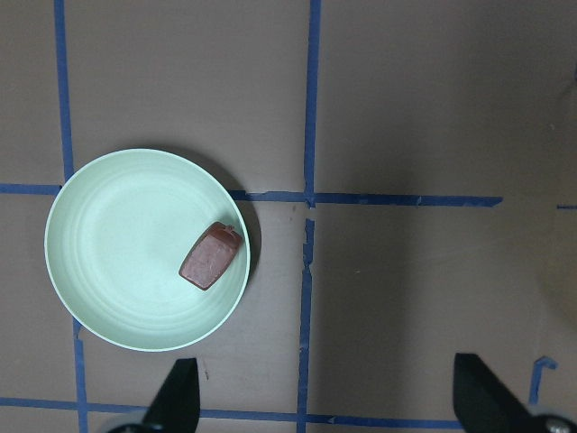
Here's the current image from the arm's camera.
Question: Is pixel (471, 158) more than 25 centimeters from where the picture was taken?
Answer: yes

